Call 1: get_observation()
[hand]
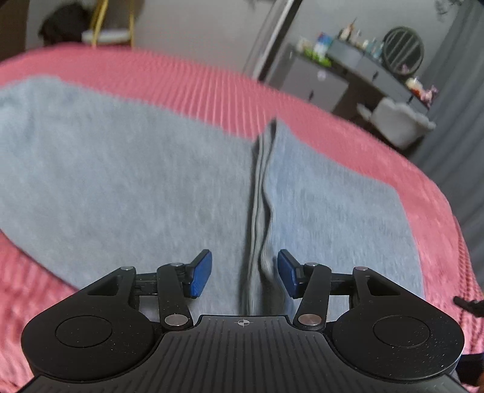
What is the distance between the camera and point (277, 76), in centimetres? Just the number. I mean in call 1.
132.6
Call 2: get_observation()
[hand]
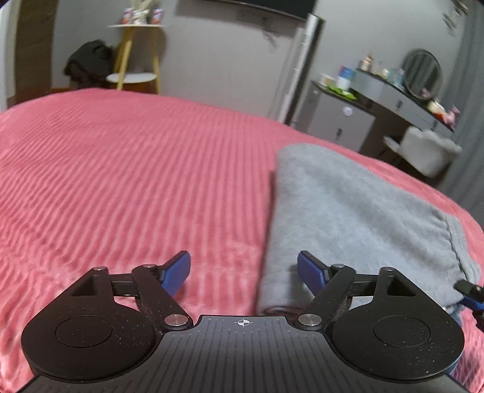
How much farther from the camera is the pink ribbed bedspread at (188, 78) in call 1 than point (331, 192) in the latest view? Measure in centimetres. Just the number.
13.7
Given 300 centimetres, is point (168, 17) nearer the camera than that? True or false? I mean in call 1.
true
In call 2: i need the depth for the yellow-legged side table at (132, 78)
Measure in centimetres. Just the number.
132.7
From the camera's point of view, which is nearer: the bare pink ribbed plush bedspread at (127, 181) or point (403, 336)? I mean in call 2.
point (403, 336)
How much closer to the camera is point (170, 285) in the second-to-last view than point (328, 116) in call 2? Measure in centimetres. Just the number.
117.3
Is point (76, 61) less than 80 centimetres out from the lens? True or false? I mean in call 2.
false
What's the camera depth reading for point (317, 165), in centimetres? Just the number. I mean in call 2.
27.3
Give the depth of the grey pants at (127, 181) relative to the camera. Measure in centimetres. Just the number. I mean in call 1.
19.2
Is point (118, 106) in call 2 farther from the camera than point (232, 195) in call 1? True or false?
true
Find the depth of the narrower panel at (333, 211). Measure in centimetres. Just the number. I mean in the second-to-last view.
25.6
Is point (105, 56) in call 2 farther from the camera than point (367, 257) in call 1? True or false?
true
